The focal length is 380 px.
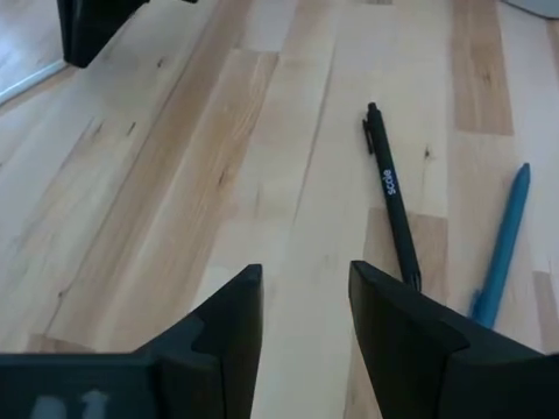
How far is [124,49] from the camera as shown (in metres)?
0.346

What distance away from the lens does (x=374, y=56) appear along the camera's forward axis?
0.317 m

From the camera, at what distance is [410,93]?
29.0cm

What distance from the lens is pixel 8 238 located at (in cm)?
24.2

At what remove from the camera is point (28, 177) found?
26.9 cm

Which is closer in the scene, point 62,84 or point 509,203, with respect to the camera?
point 509,203

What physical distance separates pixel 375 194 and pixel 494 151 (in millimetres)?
89

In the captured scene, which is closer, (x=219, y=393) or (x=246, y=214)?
(x=219, y=393)

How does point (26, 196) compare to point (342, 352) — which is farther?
point (26, 196)

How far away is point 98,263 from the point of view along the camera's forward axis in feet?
0.747

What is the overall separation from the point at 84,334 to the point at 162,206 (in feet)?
0.292

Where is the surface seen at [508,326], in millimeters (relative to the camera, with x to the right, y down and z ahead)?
(117, 60, 194)

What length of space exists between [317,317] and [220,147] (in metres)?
0.140

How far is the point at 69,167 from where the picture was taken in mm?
272

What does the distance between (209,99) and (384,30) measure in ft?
0.552

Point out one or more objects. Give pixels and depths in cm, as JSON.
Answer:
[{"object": "black pen", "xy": [390, 196], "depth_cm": 23.2}, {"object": "blue pen", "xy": [503, 244], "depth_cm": 21.3}]

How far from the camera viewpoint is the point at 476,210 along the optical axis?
0.232 m

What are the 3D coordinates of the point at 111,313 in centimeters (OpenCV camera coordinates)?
(-9.6, 5.9, 21.0)
